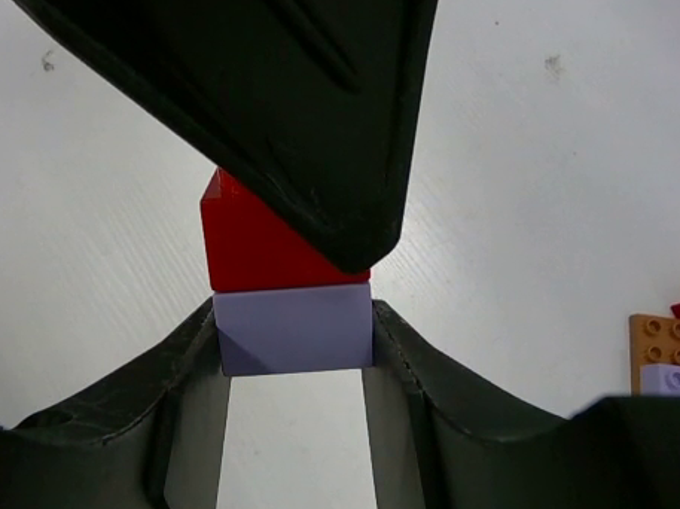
If a horizontal line sweeps up the photo from its bottom edge, which would it touch first, the red lego at (256, 253) or the orange-brown lego at (659, 338)?
A: the orange-brown lego
B: the red lego
A
Which side of the red lego at (256, 253), left or right in the camera view, faces away from the orange-brown lego at (659, 338)?
A: right
B: left
B
The orange-brown lego at (659, 338) gets reached by a sideways scan starting at the image centre if the scan goes which way, right or left?
A: left
B: right
B
If the orange-brown lego at (659, 338) is ranked as more distant from the camera than the lilac brick at (295, 328), is that ranking correct or wrong?
A: wrong
B: correct
B
